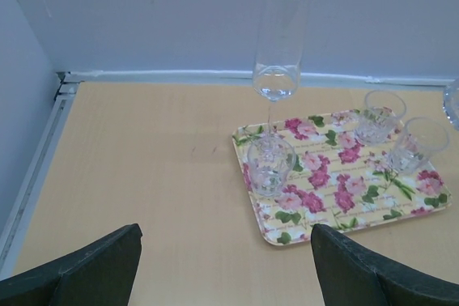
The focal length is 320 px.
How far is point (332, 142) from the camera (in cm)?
52.3
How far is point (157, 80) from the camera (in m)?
0.604
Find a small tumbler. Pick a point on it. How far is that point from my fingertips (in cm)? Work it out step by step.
Where the fingertips would meet: at (226, 230), depth: about 14.9 cm
Small tumbler: at (424, 138), depth: about 46.1 cm
Forward = object depth - fingertip depth = 46.1 - 14.9 = 31.2 cm
Right of the fingertips: about 27.9 cm
Down from the fingertips: about -10.1 cm
Distance = sqrt(forward^2 + right^2 + down^2) = sqrt(31.2^2 + 27.9^2 + (-10.1)^2) = 43.1 cm
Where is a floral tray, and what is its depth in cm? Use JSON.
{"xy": [342, 186], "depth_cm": 47.9}
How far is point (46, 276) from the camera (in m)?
0.085
